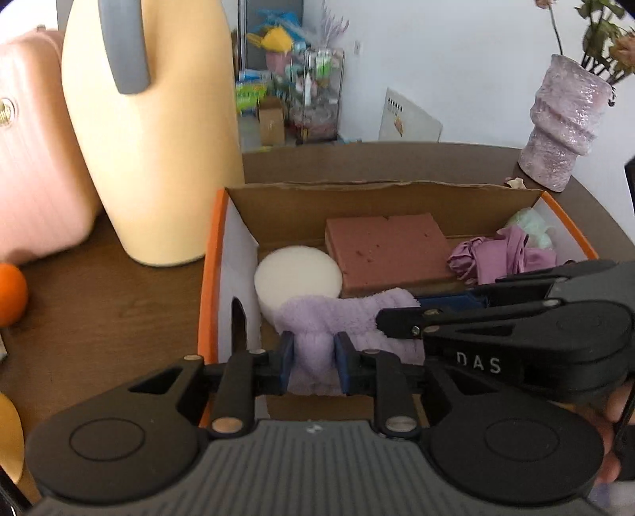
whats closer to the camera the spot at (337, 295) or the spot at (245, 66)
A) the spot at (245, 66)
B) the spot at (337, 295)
B)
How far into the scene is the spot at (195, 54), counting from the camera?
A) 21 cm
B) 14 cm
B)
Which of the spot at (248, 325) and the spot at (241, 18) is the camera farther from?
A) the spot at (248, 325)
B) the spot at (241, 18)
B)
